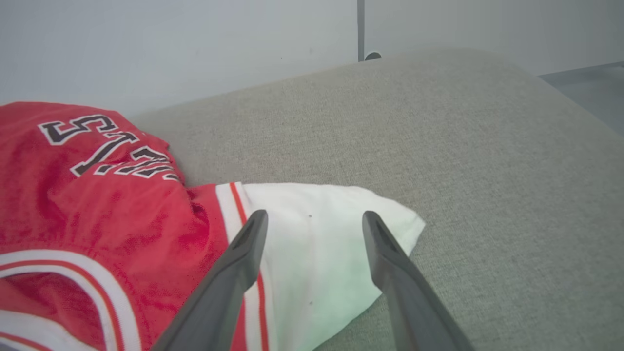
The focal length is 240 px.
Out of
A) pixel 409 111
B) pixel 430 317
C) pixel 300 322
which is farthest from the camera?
pixel 409 111

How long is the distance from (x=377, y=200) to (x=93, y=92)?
0.614 meters

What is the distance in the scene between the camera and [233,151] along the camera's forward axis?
9.42 inches

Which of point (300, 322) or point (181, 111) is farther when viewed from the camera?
point (181, 111)

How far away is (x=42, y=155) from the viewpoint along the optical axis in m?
0.163

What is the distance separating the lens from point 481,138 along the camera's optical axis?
214 millimetres

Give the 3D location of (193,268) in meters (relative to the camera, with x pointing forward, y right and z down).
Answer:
(0.139, -0.068, 0.055)

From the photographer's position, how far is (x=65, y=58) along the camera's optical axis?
0.426 m

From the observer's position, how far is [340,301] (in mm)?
134

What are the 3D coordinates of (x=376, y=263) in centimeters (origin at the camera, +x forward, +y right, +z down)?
(8.4, 2.3, 3.1)

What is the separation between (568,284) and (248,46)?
1.790ft

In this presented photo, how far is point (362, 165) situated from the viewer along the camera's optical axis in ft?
0.677

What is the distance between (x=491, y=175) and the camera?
0.188 meters

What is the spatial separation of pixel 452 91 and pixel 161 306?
321 millimetres

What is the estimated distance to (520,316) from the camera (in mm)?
130

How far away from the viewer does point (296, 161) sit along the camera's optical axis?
218 mm

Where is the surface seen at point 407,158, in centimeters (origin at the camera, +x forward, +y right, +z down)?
(20.6, 8.2, -1.4)

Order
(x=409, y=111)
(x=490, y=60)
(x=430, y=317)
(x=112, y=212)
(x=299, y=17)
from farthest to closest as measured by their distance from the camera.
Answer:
(x=299, y=17) → (x=490, y=60) → (x=409, y=111) → (x=112, y=212) → (x=430, y=317)

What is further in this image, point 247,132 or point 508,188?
point 247,132

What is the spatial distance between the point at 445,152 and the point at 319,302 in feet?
0.528

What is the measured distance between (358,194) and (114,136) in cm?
20.6

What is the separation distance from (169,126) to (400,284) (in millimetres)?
311

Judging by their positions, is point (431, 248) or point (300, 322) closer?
point (300, 322)
